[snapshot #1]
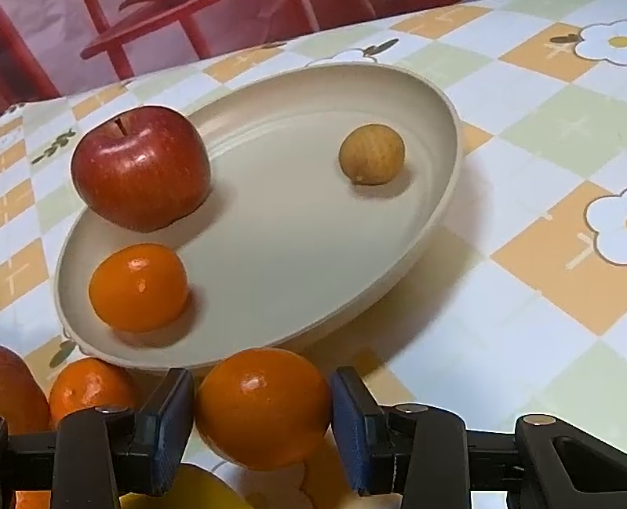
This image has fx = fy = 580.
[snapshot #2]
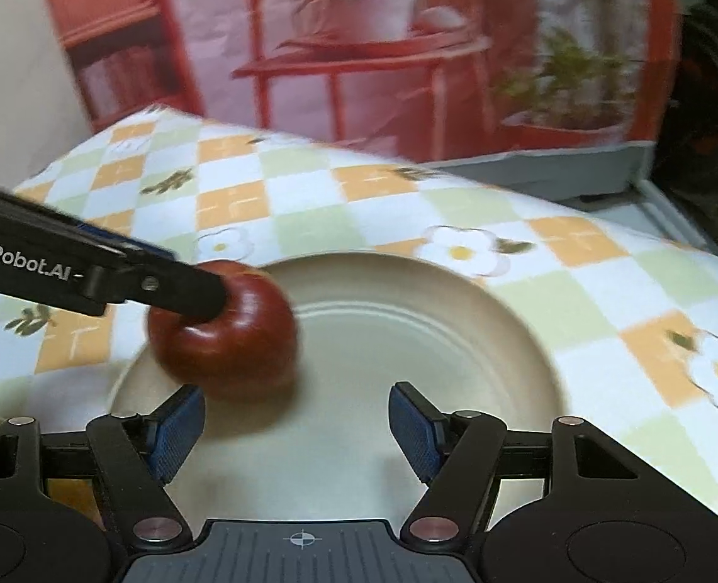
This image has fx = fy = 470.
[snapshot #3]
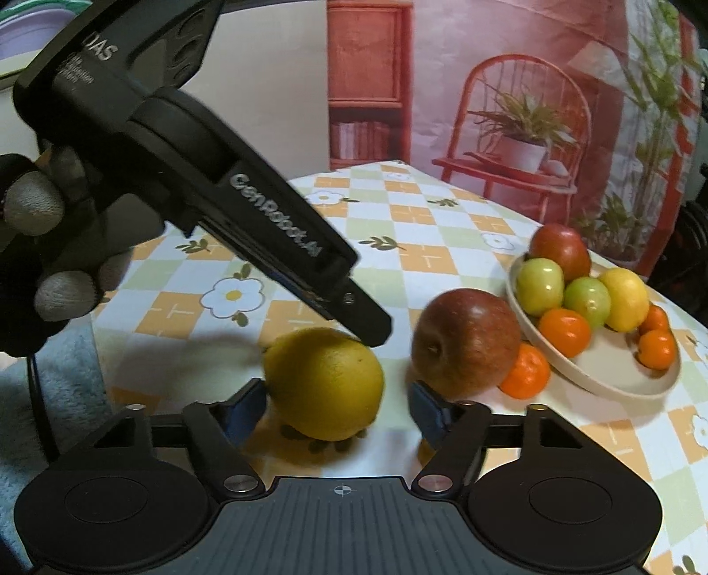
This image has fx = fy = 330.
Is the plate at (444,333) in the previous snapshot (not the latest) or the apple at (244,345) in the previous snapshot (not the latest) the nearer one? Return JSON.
{"result": "apple"}
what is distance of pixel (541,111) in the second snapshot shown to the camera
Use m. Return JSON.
{"result_m": 0.881}
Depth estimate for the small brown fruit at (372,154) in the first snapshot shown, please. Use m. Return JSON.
{"result_m": 0.247}
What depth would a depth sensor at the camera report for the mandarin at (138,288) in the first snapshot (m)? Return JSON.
{"result_m": 0.228}
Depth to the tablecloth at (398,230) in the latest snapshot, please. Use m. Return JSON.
{"result_m": 0.372}
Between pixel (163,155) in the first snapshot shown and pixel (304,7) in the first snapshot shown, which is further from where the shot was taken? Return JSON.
{"result": "pixel (304,7) in the first snapshot shown"}
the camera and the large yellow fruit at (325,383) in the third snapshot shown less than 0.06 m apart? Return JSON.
{"result": false}
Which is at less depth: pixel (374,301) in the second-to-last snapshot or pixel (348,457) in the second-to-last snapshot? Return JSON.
{"result": "pixel (348,457) in the second-to-last snapshot"}
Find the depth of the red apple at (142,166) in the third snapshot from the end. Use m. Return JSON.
{"result_m": 0.260}
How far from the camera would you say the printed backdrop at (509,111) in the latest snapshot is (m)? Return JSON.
{"result_m": 0.668}
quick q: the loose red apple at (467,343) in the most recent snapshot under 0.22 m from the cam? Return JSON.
{"result": true}
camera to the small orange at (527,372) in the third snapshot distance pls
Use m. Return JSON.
{"result_m": 0.178}
